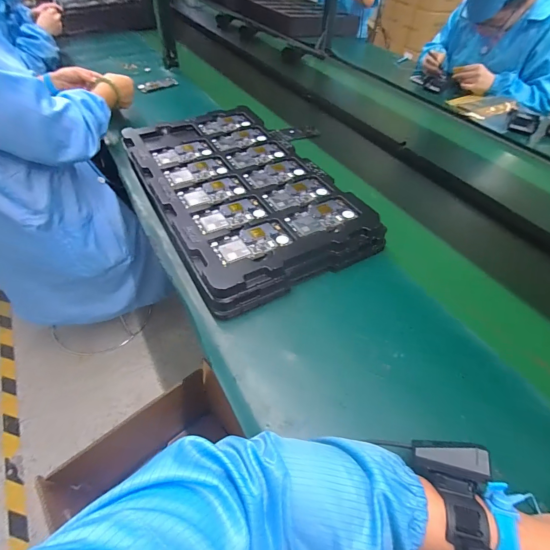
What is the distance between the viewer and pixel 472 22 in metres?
1.061

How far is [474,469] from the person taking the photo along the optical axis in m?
0.320

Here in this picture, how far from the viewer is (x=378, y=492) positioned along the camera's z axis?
286 mm

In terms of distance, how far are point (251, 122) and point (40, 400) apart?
1082 mm

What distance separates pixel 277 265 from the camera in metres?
0.499

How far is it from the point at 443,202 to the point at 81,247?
906 mm

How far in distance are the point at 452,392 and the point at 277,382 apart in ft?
0.750

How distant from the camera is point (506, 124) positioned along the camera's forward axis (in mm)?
960

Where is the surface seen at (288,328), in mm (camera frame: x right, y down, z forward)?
(20, 80, 493)

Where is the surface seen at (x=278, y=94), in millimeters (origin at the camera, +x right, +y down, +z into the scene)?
(13, -603, 1097)

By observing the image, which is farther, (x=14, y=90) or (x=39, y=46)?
(x=39, y=46)

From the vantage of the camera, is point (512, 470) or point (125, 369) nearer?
point (512, 470)

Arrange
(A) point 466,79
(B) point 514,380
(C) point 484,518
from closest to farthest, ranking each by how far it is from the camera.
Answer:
(C) point 484,518, (B) point 514,380, (A) point 466,79

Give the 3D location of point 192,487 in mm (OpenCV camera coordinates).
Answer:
(-62, 161, 248)

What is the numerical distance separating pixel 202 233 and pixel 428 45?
1342 mm

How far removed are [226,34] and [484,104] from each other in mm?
1270

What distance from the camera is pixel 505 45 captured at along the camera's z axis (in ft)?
3.709

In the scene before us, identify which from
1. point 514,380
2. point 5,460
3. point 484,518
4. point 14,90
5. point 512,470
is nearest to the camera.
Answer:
point 484,518

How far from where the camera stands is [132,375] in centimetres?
110.5

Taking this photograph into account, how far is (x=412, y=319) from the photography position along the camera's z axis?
1.621 feet

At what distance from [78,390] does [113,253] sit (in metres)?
0.504

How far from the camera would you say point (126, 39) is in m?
1.580

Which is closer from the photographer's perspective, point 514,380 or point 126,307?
point 514,380
